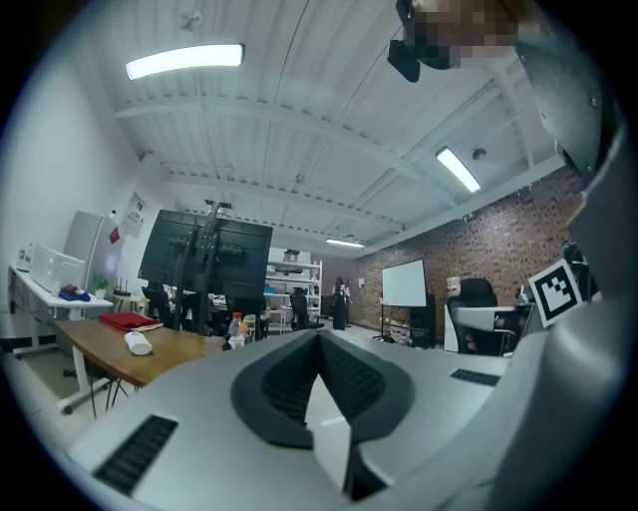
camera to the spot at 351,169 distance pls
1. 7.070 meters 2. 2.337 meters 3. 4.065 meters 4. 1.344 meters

2. 2.337 meters

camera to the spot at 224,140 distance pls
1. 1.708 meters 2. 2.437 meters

1. 1.708 meters

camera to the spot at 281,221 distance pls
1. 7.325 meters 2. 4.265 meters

2. 4.265 meters

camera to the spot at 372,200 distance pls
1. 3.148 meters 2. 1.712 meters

1. 3.148 meters

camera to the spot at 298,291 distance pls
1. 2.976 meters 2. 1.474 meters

1. 2.976 meters

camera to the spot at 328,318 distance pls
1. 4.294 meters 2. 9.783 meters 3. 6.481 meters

3. 6.481 meters

